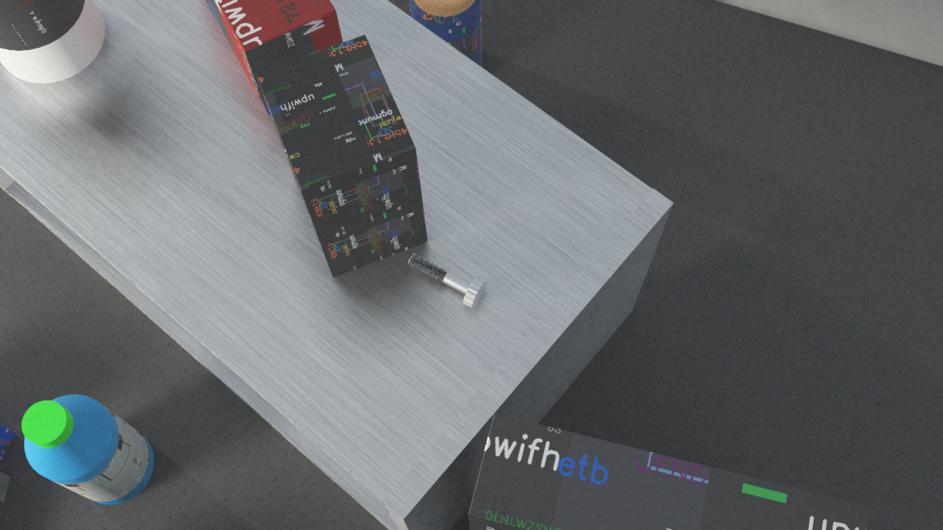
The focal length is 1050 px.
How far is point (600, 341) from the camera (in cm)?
83.3
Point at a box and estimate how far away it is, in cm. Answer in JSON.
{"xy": [348, 153], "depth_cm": 55.9}
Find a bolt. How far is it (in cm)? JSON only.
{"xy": [451, 280], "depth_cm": 65.4}
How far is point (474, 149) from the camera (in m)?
0.703
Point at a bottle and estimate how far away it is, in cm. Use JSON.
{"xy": [87, 449], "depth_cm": 72.7}
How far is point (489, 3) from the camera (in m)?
1.001
